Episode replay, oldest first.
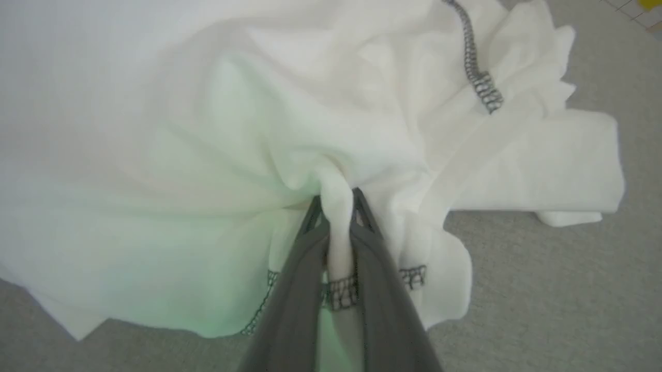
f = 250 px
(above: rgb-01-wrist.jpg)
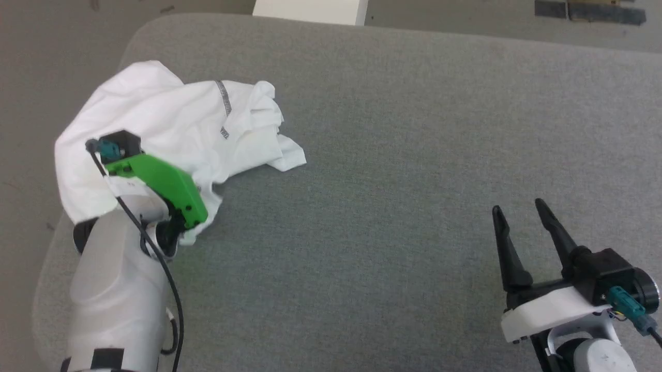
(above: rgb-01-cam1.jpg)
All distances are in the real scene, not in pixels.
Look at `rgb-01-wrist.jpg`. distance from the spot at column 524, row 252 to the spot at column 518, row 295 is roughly 2 cm
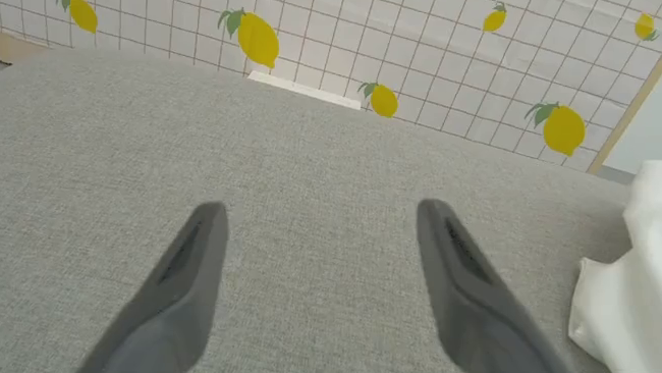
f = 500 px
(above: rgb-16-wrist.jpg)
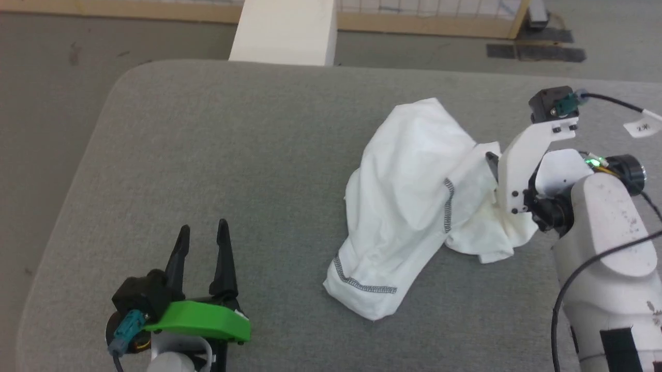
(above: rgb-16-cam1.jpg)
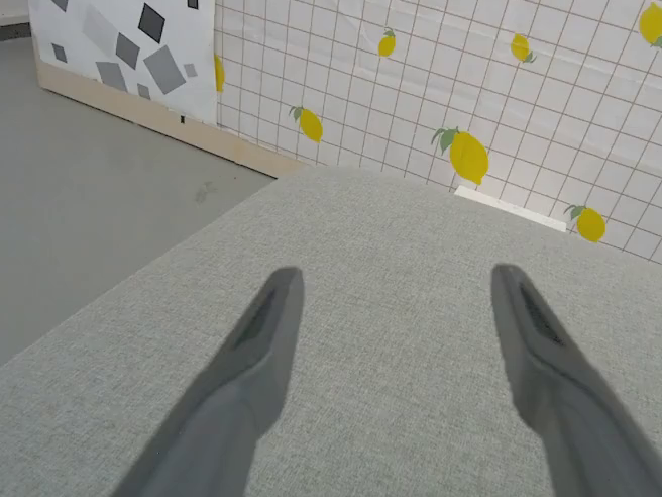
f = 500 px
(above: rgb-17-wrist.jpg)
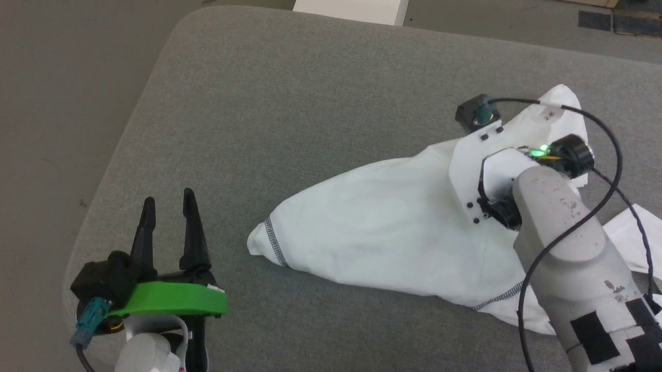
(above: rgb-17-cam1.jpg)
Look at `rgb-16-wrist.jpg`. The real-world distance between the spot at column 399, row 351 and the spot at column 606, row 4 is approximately 82 cm.
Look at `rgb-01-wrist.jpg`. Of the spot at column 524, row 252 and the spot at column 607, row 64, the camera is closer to the spot at column 524, row 252.
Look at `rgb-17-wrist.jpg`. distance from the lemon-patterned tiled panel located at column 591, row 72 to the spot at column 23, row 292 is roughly 98 cm
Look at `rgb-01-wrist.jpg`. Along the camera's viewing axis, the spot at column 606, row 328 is 13 cm out.
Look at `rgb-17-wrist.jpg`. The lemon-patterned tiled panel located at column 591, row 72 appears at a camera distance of 78 cm.
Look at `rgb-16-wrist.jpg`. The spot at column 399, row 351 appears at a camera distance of 22 cm.
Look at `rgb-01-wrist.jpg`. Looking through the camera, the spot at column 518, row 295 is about 13 cm away.
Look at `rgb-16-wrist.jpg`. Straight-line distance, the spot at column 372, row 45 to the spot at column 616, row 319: 73 cm.
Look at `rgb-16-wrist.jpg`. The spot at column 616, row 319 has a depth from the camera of 25 cm.
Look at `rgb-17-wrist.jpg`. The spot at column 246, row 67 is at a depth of 106 cm.
